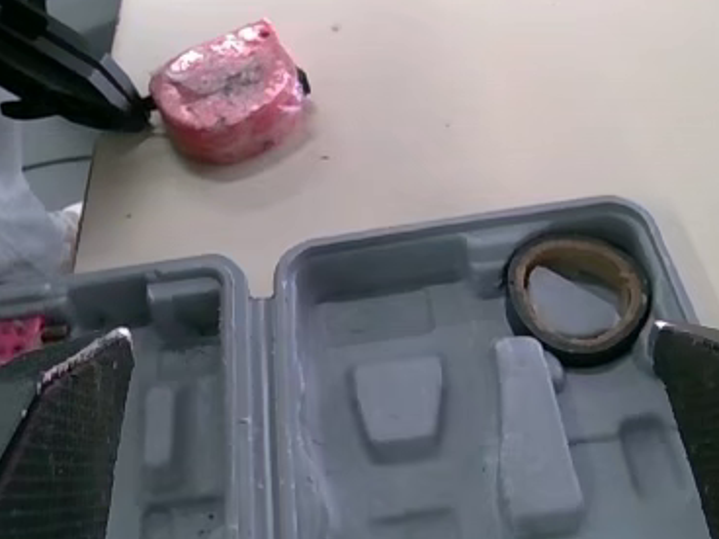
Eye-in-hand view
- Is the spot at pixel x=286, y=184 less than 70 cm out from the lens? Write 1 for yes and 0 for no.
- 1
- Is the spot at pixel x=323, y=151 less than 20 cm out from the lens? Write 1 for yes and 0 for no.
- 0
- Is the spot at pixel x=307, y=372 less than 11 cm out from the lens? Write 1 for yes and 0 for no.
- 0
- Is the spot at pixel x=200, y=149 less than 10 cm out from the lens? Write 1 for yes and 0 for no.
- 0
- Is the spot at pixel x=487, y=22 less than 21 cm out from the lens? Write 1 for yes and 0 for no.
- 0
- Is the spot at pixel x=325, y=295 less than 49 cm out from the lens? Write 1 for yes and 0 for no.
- 1
